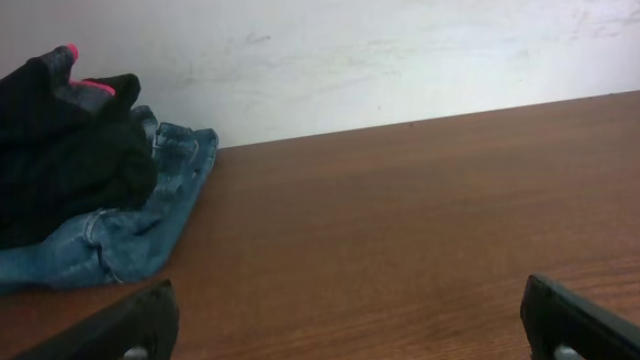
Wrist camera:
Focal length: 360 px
Question: What's the approach distance from the fingertips to the jeans at (111, 246)? Measure in centimetres. Just the number.
Answer: 19.6

Question: Depth estimate for the black fabric at (77, 162), please. Measure in centimetres. Just the number.
Answer: 34.7

Question: Find the left/right offset of the jeans at (111, 246) relative to the tips of the gripper. Measure in centimetres. Just the number. Positive means left.
Answer: 22.7

Question: Lateral shift needed to align the end effector with the black fabric at (77, 162)? Measure in centimetres. Just the number. Count left as positive.
Answer: 27.1

